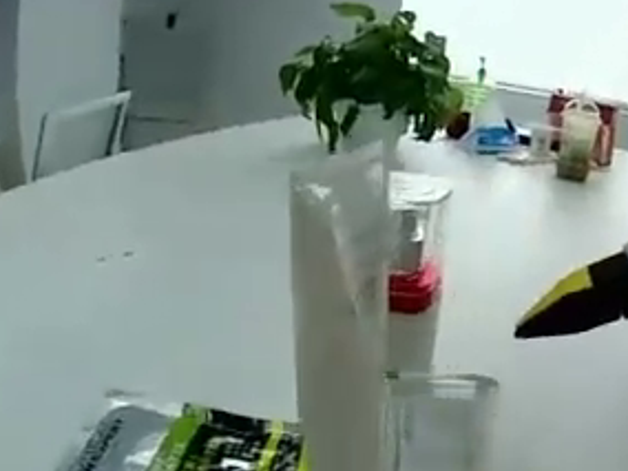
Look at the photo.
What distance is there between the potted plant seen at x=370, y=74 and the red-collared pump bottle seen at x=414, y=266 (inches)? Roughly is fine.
29 inches

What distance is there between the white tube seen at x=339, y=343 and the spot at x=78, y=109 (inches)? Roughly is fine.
46 inches

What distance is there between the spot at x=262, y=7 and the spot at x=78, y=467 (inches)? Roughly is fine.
114 inches

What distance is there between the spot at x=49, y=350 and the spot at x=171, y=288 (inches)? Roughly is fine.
6 inches

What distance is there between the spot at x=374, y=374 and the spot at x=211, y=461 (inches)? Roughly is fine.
6 inches

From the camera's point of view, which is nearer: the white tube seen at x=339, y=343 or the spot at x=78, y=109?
the white tube seen at x=339, y=343

